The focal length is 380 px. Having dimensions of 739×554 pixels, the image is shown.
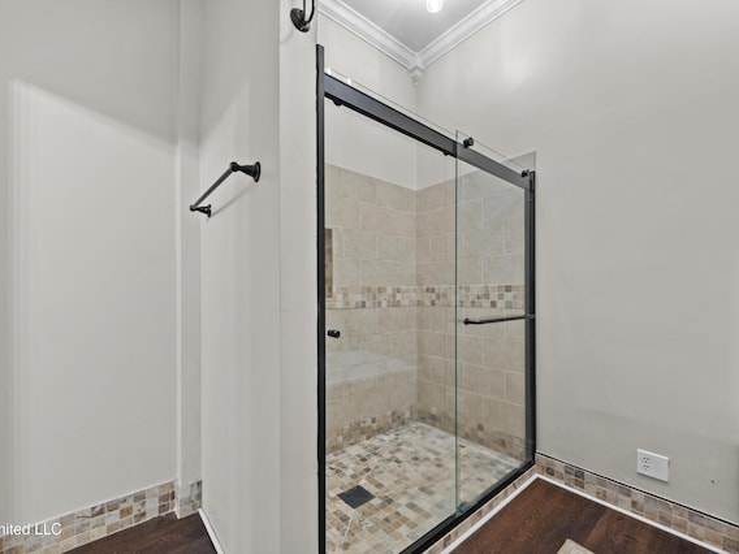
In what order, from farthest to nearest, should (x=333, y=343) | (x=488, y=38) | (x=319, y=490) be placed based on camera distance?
(x=488, y=38) → (x=333, y=343) → (x=319, y=490)

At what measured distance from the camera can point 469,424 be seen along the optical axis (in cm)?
181

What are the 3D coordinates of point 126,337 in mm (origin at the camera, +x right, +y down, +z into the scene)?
(-947, 236, 1471)

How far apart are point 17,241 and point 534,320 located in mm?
2140

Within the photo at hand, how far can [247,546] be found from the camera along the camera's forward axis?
1.15 metres

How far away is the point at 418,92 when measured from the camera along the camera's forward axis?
8.56ft

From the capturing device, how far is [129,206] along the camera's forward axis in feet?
4.87

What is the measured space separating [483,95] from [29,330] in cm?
235

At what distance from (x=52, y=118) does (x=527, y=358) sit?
222 centimetres

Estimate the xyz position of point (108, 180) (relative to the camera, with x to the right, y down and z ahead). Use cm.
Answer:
(-100, -37, 144)

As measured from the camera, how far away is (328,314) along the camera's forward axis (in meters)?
1.26

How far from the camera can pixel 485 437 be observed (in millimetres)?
1828

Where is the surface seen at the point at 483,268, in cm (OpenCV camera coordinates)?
(54, -4, 181)

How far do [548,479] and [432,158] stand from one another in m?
1.62

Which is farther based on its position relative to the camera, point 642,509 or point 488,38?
point 488,38

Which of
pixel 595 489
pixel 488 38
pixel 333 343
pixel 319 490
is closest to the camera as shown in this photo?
pixel 319 490

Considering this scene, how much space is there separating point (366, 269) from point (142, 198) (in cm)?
94

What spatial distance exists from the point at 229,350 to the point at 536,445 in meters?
1.54

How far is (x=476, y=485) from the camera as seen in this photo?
164 centimetres

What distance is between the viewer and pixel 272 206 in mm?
1020

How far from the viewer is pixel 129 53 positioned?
1501mm

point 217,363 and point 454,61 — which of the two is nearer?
point 217,363
